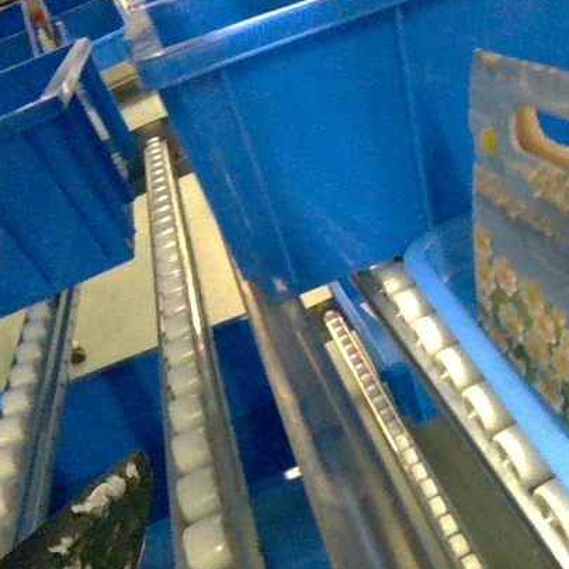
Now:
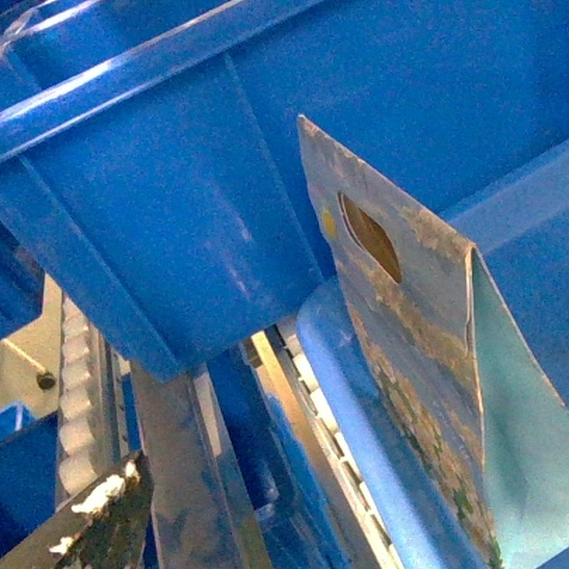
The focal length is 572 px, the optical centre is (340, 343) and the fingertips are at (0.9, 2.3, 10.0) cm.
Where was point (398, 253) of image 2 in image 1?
out of view
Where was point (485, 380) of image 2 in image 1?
out of view
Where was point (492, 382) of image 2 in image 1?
out of view
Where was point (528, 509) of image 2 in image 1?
out of view
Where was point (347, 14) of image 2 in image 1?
out of view
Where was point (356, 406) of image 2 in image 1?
[468, 323]
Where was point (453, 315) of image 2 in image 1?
out of view
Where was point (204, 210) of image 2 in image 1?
[349, 144]
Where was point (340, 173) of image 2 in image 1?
[524, 86]
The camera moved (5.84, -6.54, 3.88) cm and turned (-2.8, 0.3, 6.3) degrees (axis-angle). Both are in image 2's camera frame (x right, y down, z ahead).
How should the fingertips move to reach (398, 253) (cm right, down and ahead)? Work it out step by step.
In image 1: out of view, so can't triangulate
Depth ~ 15.7 cm
Right of the camera = (x - centre x) * depth / focal length = (398 - 340) * 15.7 / 572 = 1.6 cm
Down from the camera = (y - centre y) * depth / focal length = (253 - 343) * 15.7 / 572 = -2.5 cm
Offset = (right, down, depth) - fingertips = (1.6, -2.5, 15.7) - (0.9, 2.3, 10.0) = (0.7, -4.8, 5.7) cm
Would closing now pinch that exact spot? no
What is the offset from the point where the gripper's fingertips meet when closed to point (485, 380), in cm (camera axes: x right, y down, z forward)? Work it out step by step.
In image 1: out of view, so can't triangulate
Depth ~ 14.7 cm
Right of the camera = (x - centre x) * depth / focal length = (485 - 340) * 14.7 / 572 = 3.7 cm
Down from the camera = (y - centre y) * depth / focal length = (380 - 343) * 14.7 / 572 = 1.0 cm
Offset = (right, down, depth) - fingertips = (3.7, 1.0, 14.7) - (0.9, 2.3, 10.0) = (2.8, -1.3, 4.7) cm
Would closing now pinch that exact spot? no
